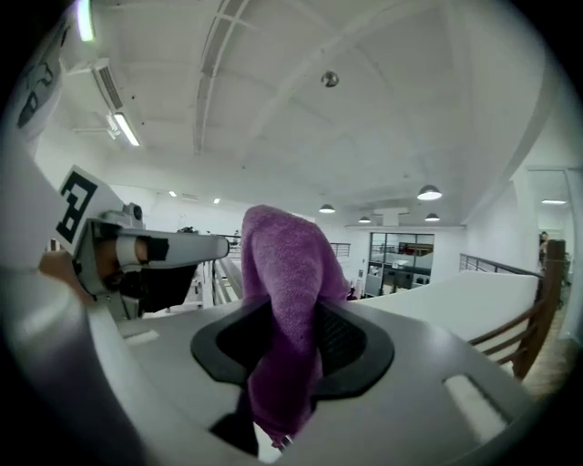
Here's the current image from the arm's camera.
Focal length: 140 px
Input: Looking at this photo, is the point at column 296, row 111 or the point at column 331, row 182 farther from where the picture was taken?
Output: point at column 331, row 182
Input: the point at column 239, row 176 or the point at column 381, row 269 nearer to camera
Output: point at column 239, row 176
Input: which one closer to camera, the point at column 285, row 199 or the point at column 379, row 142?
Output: point at column 379, row 142
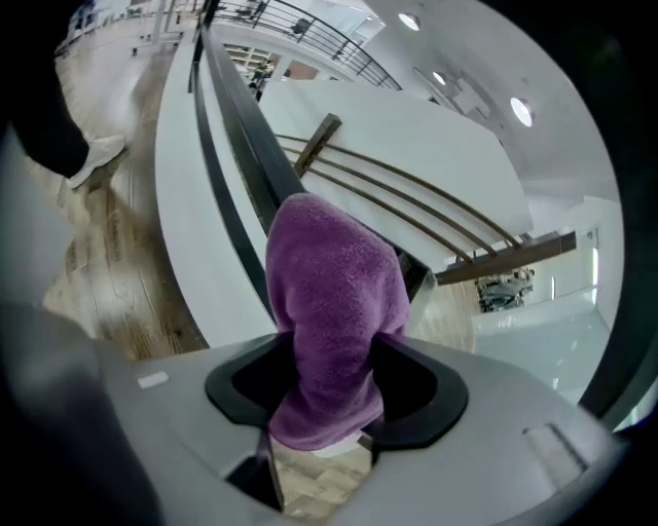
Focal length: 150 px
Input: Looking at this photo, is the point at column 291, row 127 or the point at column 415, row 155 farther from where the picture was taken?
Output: point at column 291, row 127
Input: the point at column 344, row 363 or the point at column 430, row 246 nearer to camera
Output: point at column 344, row 363
